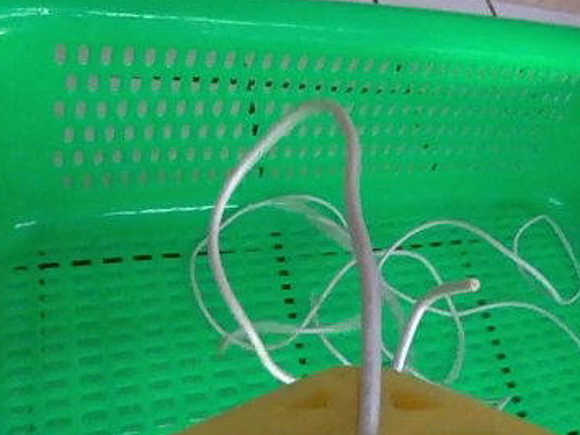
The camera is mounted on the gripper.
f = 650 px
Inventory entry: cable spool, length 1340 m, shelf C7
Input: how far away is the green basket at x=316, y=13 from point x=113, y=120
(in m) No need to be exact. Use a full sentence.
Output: The distance of point x=113, y=120 from the green basket at x=316, y=13 is about 0.08 m.
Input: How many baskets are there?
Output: There is one basket.
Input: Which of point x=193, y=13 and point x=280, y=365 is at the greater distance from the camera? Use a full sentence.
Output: Out of point x=193, y=13 and point x=280, y=365, the one further from the camera is point x=280, y=365.
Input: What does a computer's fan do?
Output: It moves air to keep the computer's parts from overheating.
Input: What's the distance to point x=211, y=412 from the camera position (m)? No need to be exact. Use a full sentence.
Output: Along the camera's viewing axis, point x=211, y=412 is 0.25 m out.
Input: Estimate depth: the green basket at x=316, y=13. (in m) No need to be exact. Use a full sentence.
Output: The camera's distance to the green basket at x=316, y=13 comes out to 0.24 m.
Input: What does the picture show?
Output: Pale cords lie looped in a green plastic basket with holes in its sides, with a yellow object at the bottom edge of the view.
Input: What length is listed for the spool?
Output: 1340 m
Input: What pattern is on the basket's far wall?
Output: Rows of small holes
